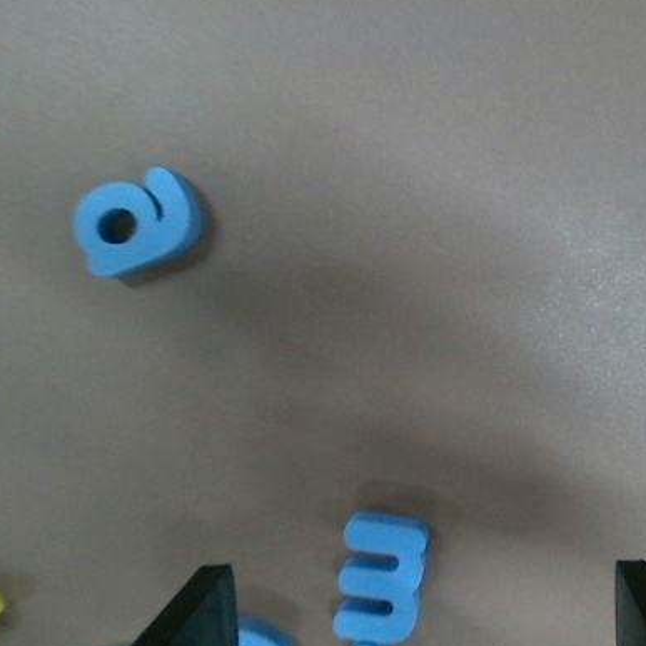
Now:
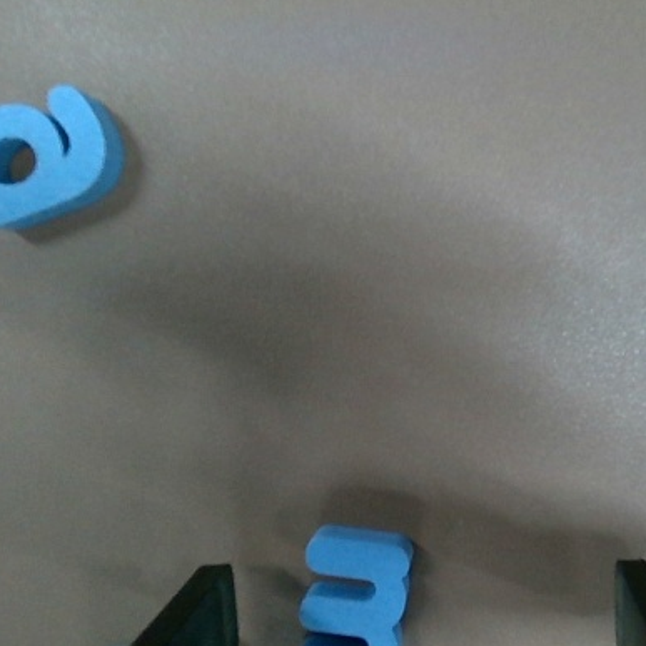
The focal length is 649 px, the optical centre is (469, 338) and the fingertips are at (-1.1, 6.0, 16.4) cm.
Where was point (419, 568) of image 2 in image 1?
[434, 546]
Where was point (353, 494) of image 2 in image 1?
[381, 486]
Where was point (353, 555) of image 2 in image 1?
[380, 535]
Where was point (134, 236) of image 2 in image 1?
[208, 278]
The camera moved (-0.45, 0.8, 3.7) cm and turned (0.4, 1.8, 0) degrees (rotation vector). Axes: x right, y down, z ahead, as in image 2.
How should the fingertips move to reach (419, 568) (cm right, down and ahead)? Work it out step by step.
Same point in image 1: (434, 546)
Lens distortion: small
With the camera's turn undone = (434, 546) rotated by (-0.4, -1.8, 0) degrees = (413, 551)
Disparity in y = 551 - 568 = -17 px
Pixels from centre = 551 - 338 = 213 px
Depth = (focal length * move down - pixels from centre * move ahead) / disparity = (649 * 0.8 - 213 * 3.7) / (-17) = (519.2 - 788.1) / (-17) = -268.9 / (-17) = 15.8 cm
Right of the camera = (x - centre x) * depth / focal length = (419 - 469) * 15.8 / 649 = -1.2 cm
Down from the camera = (y - centre y) * depth / focal length = (568 - 338) * 15.8 / 649 = 5.6 cm
Offset = (right, down, depth) - fingertips = (-1.2, 5.6, 15.8) - (-1.1, 6.0, 16.4) = (-0.1, -0.4, -0.6) cm
Would the fingertips close on that exact spot? yes
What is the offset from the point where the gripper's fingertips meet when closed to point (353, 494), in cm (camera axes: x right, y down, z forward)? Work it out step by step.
Same point in image 1: (381, 486)
Lens distortion: small
With the camera's turn undone = (381, 486) rotated by (-0.4, -1.8, 0) degrees = (360, 491)
Disparity in x = 360 - 353 = 7 px, too small to triangulate
Estimated depth: about 15.1 cm
Right of the camera = (x - centre x) * depth / focal length = (353 - 469) * 15.1 / 649 = -2.7 cm
Down from the camera = (y - centre y) * depth / focal length = (494 - 338) * 15.1 / 649 = 3.6 cm
Offset = (right, down, depth) - fingertips = (-2.7, 3.6, 15.1) - (-1.1, 6.0, 16.4) = (-1.6, -2.4, -1.3) cm
Would the fingertips close on that exact spot? no
